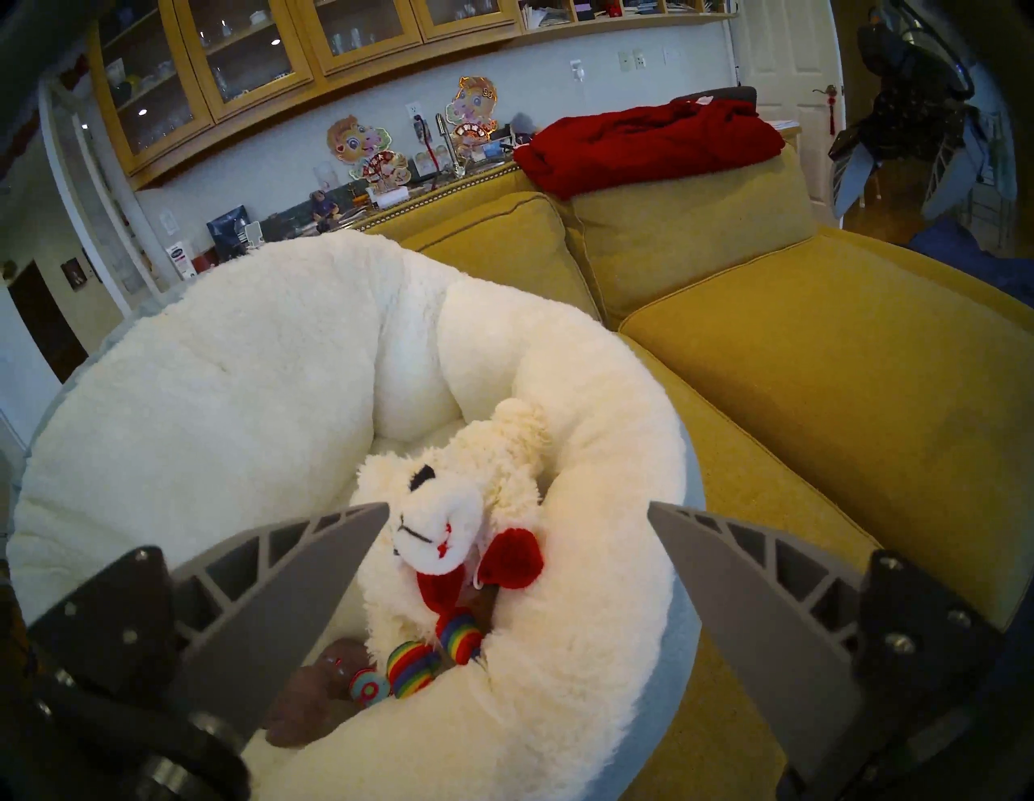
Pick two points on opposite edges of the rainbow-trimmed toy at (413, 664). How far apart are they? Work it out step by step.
Real span ≈ 2.9 cm
Endpoints: (388, 680), (435, 652)
Span in pixels = sqrt((435 - 388)^2 + (680 - 652)^2) = 55 px
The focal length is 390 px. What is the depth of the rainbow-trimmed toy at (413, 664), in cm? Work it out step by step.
Depth = focal length * real span / span in pixels = 390 * 2.9 / 55 = 20.6 cm
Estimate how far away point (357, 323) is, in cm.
33.5
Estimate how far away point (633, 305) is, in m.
0.747
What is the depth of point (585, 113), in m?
1.932
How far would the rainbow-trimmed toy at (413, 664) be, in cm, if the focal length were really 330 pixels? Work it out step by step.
Depth = focal length * real span / span in pixels = 330 * 2.9 / 55 = 17.4 cm
